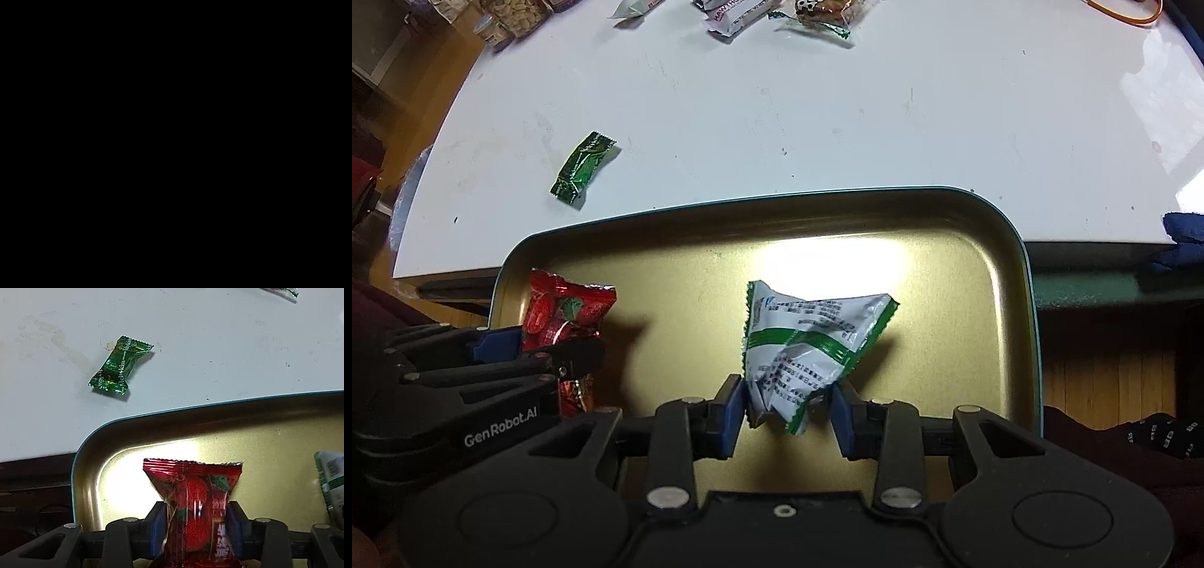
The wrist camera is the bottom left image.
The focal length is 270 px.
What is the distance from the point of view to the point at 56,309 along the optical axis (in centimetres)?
27.0

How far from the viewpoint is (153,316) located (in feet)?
0.857

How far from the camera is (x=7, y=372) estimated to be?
9.42 inches

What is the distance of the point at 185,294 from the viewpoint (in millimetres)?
275

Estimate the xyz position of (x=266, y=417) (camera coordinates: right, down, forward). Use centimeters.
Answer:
(7.3, -0.9, 20.3)

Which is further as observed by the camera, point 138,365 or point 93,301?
point 93,301

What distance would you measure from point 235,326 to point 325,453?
0.503 feet

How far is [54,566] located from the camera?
0.064 meters

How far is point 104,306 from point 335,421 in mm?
259

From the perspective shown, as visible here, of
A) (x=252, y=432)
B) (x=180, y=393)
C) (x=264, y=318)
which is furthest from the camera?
(x=264, y=318)

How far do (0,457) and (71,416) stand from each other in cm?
7.8

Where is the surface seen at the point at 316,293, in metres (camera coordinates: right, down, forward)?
(0.184, -0.181, 0.288)

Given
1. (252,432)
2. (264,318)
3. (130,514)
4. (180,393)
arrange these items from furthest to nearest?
(264,318), (180,393), (252,432), (130,514)

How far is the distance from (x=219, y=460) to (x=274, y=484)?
0.153ft

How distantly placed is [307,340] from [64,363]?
249 mm

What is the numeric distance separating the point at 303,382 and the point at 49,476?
253 mm

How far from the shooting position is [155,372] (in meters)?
0.235

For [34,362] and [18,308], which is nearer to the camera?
[34,362]

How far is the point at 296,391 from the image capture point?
0.229 meters

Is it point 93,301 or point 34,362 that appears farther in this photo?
point 93,301

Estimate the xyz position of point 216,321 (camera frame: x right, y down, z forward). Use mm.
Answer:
(43, -109, 259)

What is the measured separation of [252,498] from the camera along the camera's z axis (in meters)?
0.188

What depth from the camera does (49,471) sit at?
0.222 meters
